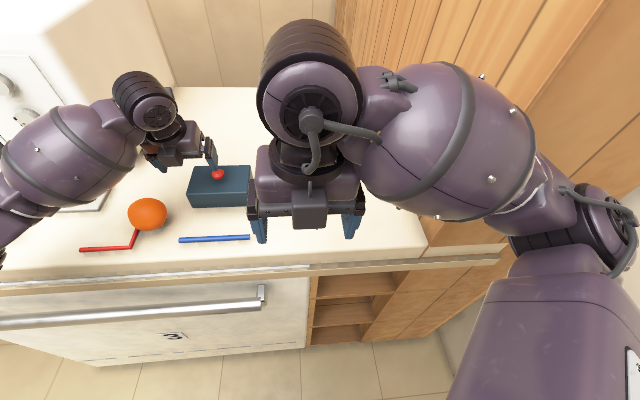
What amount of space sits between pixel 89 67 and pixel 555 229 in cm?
80.5

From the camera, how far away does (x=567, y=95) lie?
31.8cm

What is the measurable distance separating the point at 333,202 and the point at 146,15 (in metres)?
0.879

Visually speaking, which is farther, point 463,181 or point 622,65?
point 622,65

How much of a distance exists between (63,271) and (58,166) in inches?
11.38

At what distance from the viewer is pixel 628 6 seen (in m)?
0.250

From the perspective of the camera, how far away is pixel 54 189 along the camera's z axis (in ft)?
1.194

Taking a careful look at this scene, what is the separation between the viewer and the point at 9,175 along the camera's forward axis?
1.145 ft

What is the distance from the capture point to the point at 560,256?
0.261 m

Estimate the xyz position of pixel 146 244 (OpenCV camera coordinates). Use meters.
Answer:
(-0.350, 0.090, 0.541)

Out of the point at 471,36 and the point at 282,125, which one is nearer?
the point at 282,125

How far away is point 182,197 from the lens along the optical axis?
2.045 ft

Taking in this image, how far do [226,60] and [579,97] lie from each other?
1855 millimetres

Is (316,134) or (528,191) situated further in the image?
(528,191)

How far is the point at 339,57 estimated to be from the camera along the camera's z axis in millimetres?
157

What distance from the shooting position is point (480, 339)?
23.9 cm

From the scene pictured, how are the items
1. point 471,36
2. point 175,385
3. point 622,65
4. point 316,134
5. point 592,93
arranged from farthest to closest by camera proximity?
point 175,385 > point 471,36 > point 592,93 > point 622,65 > point 316,134

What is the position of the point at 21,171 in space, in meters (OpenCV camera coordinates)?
(-0.383, -0.037, 0.344)

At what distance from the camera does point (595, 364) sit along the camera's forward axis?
0.173 m

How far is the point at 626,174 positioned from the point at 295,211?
57.8 centimetres

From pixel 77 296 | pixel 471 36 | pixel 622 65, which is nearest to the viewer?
pixel 622 65

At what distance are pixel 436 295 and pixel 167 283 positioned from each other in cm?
74.7

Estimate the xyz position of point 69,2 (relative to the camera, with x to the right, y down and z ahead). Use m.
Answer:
(-0.467, -0.368, 0.500)
